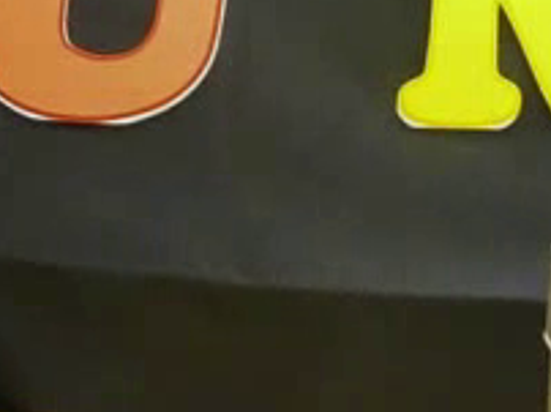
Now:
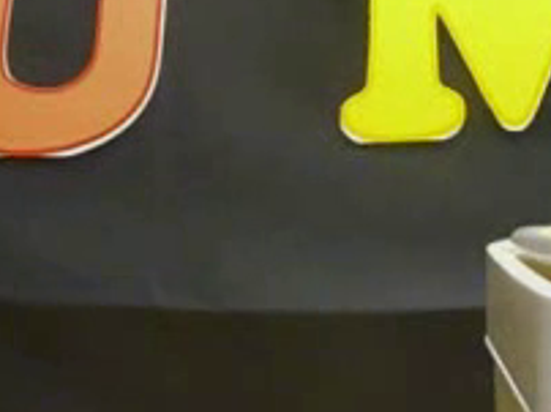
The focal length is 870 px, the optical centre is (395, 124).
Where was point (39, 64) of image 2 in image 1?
[99, 31]
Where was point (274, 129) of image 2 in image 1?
[330, 108]
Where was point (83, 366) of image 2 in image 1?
[124, 336]
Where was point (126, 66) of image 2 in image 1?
[186, 38]
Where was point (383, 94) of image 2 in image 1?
[441, 79]
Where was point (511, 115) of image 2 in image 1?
out of view
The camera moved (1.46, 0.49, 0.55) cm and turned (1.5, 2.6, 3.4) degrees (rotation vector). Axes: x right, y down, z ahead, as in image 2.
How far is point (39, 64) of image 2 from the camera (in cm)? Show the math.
In image 1: (99, 31)
Lens distortion: too large to triangulate
Depth by eye ≈ 75.3 cm
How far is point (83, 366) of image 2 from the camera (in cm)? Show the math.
In image 1: (124, 336)
Lens distortion: too large to triangulate
Depth by eye ≈ 71.0 cm
